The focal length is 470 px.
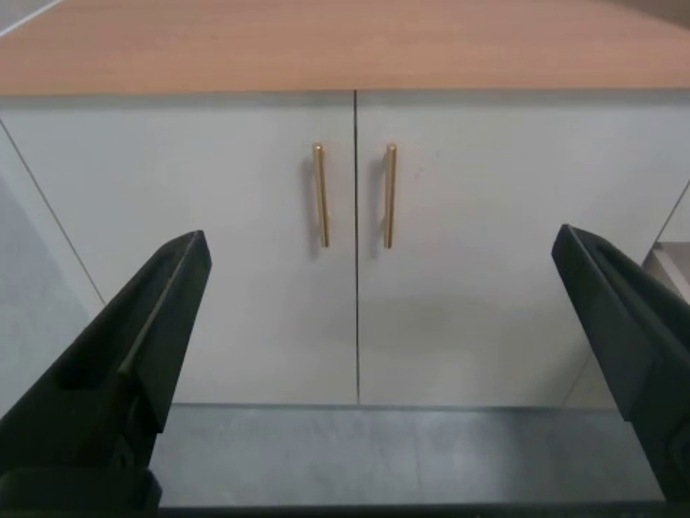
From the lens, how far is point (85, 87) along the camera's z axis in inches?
19.18

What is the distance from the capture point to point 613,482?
0.921m

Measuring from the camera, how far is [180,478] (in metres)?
0.957

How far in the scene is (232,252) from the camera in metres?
0.662

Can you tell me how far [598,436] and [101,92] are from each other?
1.088 meters

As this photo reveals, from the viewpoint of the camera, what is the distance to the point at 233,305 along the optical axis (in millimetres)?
745

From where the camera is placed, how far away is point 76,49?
1.824 feet

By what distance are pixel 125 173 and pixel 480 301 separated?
1.731 feet

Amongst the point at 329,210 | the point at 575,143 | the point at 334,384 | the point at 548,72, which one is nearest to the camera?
the point at 548,72

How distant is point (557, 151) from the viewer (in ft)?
1.739

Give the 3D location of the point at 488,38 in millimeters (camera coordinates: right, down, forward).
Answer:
(166, -256, 542)

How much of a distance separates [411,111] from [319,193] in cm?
13.6

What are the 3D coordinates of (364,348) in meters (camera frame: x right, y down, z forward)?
(0.034, 0.157, 0.821)

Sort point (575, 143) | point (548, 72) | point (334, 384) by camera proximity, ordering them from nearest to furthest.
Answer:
point (548, 72) → point (575, 143) → point (334, 384)

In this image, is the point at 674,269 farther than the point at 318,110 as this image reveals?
Yes

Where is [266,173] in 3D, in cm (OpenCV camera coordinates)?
(-9.4, -10.3, 56.4)

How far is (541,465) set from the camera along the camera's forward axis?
3.113 feet

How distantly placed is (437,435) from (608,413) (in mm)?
382

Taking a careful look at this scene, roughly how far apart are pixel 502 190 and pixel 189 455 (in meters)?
0.838

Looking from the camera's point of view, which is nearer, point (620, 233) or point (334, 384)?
point (620, 233)

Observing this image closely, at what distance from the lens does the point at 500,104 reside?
0.490m

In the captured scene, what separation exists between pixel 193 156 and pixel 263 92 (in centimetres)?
12.3

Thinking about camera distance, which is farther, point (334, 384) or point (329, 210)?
point (334, 384)
